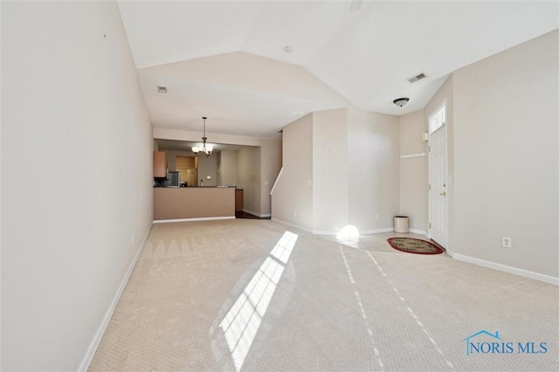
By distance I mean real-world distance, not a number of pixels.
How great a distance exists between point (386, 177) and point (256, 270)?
13.2 feet

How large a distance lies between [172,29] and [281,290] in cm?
316

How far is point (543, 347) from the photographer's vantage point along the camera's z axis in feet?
5.46

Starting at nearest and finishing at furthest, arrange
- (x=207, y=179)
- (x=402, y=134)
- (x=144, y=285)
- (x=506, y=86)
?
1. (x=144, y=285)
2. (x=506, y=86)
3. (x=402, y=134)
4. (x=207, y=179)

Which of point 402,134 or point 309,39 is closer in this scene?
point 309,39

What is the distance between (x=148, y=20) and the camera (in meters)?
2.64

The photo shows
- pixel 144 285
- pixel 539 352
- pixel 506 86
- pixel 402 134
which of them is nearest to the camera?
pixel 539 352

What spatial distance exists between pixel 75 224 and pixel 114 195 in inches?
38.8

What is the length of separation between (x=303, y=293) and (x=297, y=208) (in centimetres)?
373

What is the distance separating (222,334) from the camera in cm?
177

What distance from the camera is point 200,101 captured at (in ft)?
15.6

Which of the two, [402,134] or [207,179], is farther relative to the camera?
[207,179]

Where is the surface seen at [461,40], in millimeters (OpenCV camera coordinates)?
(2309, -1843, 3160)

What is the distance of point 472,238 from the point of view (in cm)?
347

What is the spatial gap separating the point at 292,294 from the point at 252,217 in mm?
5869

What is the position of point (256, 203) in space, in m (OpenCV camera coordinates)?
(-0.83, 0.61, 8.99)

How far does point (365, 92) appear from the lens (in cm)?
476

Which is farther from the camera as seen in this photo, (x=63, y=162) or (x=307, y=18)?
(x=307, y=18)

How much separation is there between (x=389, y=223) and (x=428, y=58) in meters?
3.52

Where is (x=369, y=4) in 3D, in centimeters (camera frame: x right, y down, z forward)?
(112, -227, 312)

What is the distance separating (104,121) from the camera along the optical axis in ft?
6.17

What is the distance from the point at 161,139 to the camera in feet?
24.7

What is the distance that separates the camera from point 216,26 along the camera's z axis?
3.18 metres
